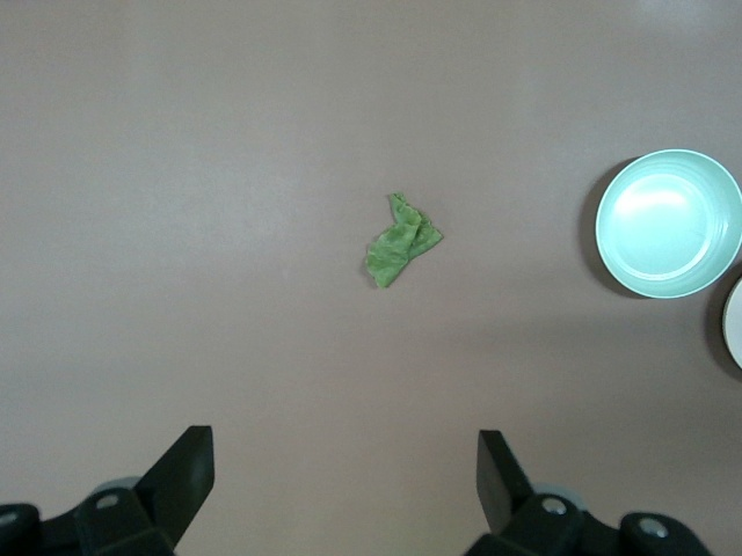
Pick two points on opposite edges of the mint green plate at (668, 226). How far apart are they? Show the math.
Physical size ≈ 19.7 cm
Edge pixels: (668, 150), (668, 297)
Apparent size = 297 − 150 = 147 px
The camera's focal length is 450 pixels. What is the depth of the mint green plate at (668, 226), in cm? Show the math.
Depth = focal length × physical size ÷ apparent size = 450 × 19.7 ÷ 147 = 60.3 cm
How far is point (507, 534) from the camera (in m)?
0.091
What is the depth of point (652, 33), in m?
0.594
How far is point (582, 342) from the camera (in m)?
0.640
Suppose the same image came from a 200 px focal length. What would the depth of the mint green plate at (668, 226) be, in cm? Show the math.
Depth = focal length × physical size ÷ apparent size = 200 × 19.7 ÷ 147 = 26.8 cm
